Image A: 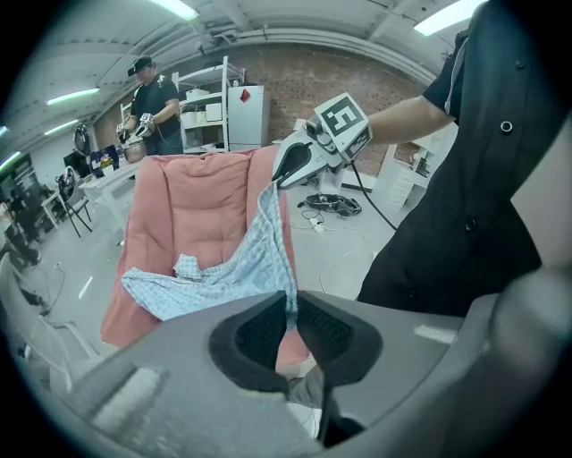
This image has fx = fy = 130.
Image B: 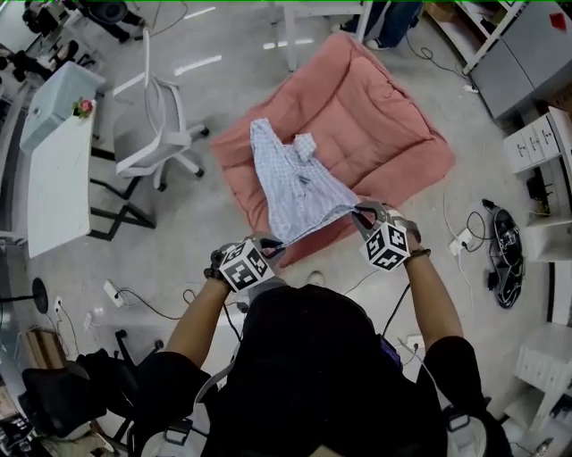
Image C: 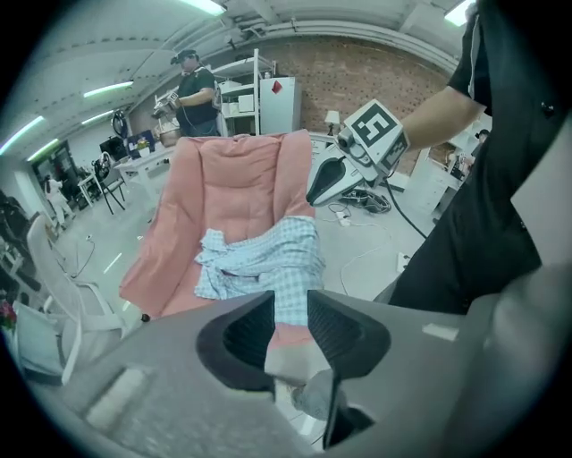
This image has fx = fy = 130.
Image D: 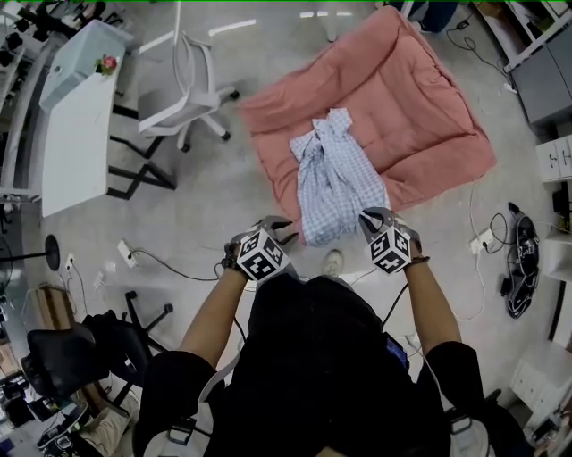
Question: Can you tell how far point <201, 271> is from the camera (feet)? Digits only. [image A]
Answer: 1.6

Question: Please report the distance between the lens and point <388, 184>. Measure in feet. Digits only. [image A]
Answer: 6.6

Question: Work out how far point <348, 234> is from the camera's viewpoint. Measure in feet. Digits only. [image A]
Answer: 4.7

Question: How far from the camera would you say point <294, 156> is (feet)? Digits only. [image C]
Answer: 1.6

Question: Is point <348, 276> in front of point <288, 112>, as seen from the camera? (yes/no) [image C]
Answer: Yes

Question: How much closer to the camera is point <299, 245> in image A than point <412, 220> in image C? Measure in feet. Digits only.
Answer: 0.7

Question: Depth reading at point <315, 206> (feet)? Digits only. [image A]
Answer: 6.0

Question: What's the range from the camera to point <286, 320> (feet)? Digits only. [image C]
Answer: 0.9

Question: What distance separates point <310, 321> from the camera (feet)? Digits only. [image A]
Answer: 0.3

